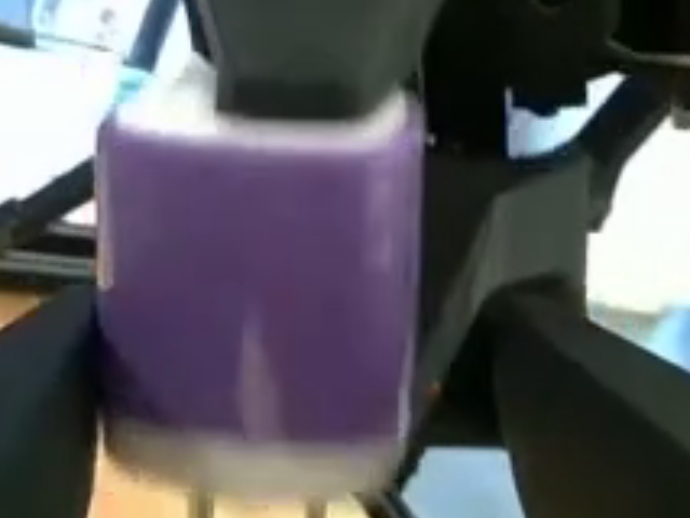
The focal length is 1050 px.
Give the depth of the spot at 183,270 relative to the camera. Answer: 93 mm
Looking at this photo, what's the depth of the spot at 351,403? Answer: 97 mm
Distance between the spot at 212,225 and the spot at 390,270 please Answer: 16 mm
For this image, is the spot at 332,286 less than 200 mm away from the camera? Reply YES or NO. Answer: YES
Which sits closer to the camera, the spot at 584,37 or the spot at 390,270, in this frame? Answer: The spot at 390,270
Need depth of the spot at 212,225 from the camera. Answer: 92 mm
